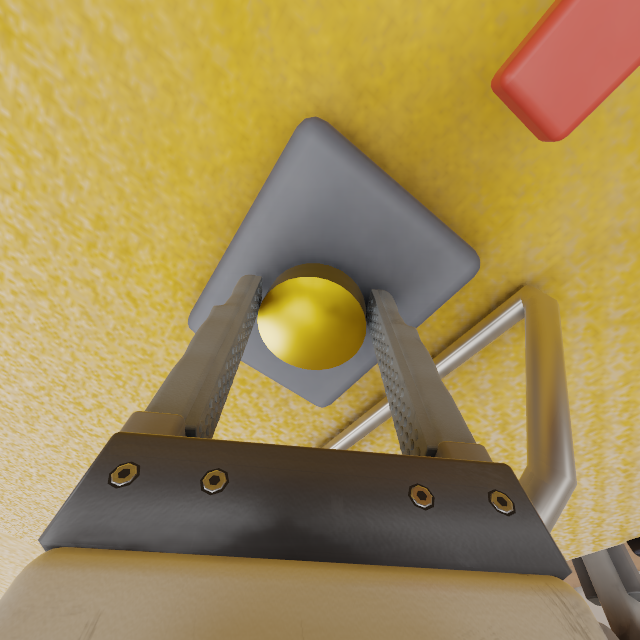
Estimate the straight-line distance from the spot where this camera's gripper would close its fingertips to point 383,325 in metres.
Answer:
0.05

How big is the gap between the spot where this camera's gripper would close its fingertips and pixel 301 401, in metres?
0.12

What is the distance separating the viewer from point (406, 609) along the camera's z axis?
0.04m

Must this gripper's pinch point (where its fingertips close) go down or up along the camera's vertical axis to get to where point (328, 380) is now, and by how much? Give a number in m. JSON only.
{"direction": "down", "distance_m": 0.054}

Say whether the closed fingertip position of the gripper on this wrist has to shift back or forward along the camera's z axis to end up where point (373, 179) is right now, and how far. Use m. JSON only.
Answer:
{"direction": "back", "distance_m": 0.023}

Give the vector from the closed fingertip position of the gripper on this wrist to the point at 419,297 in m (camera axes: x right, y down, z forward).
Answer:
(0.058, 0.000, 0.004)

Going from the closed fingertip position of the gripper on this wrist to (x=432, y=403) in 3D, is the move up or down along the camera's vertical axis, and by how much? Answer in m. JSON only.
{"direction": "down", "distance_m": 0.038}

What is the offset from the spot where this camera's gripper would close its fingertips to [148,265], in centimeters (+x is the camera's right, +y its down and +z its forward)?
(-11.3, -2.4, 3.9)

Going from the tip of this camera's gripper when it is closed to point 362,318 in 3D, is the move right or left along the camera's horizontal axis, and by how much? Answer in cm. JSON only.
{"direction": "right", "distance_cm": 2.3}

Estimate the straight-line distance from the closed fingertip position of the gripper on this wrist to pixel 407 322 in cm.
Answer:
5.7

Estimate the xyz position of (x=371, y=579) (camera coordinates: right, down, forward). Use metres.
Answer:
(0.007, 0.037, 0.044)

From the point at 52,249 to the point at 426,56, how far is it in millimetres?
249

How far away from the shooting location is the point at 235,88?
0.496ft

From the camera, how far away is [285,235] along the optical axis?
16.2cm

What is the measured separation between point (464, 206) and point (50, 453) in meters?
0.46

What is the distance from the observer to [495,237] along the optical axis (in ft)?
0.57

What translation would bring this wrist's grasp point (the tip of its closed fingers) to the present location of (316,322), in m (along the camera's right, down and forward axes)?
(0.001, 0.014, -0.016)

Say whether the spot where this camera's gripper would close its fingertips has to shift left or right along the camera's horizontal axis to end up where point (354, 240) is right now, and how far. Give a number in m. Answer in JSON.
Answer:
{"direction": "right", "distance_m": 0.020}

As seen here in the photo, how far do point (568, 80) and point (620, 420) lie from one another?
0.26 meters

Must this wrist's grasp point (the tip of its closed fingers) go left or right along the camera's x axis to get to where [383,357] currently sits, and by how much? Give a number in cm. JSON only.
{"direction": "right", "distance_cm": 2.8}
